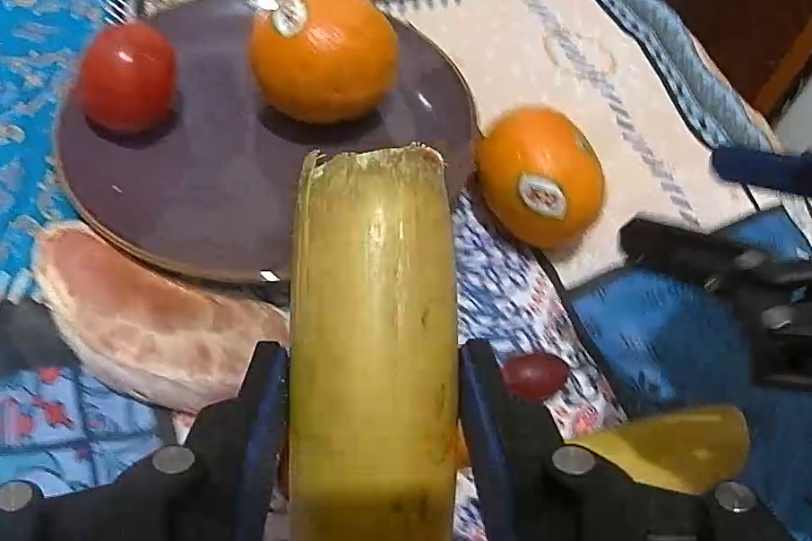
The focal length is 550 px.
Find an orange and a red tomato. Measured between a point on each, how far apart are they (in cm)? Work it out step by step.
Orange: at (322, 52), depth ≈ 21.8 cm
Red tomato: at (128, 68), depth ≈ 21.2 cm
Offset in the image plane ≈ 8.4 cm
Depth offset = 21.8 − 21.2 = 0.6 cm
Distance = √(offset in the image plane² + depth offset²) = √(8.4² + 0.6²) = 8.4 cm
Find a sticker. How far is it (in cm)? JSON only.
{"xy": [541, 193], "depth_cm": 20.9}
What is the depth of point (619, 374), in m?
0.207
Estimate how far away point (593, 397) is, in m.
0.197
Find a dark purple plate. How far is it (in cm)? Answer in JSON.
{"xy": [197, 198], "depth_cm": 22.1}
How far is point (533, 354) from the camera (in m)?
0.194
